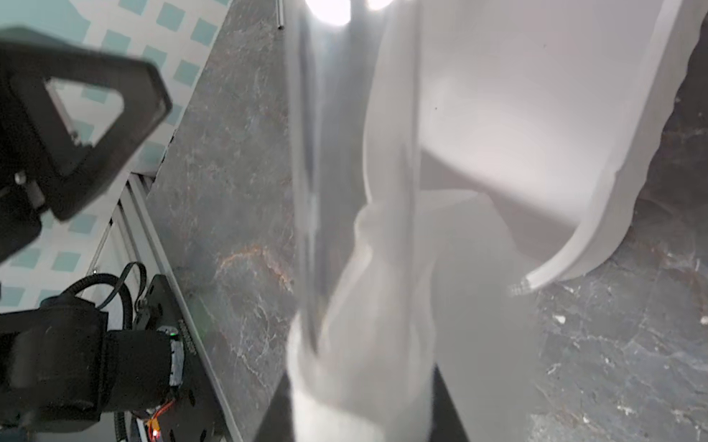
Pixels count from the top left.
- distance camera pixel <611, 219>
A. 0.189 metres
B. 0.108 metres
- A. 0.189 metres
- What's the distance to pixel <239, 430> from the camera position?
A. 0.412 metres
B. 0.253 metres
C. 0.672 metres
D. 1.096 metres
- A. 0.412 metres
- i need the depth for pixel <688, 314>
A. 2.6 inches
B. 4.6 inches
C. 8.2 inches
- C. 8.2 inches
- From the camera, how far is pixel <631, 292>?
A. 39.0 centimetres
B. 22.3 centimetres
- B. 22.3 centimetres
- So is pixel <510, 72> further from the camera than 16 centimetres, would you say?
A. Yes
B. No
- A. Yes
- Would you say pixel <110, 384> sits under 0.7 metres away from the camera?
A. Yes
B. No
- A. Yes
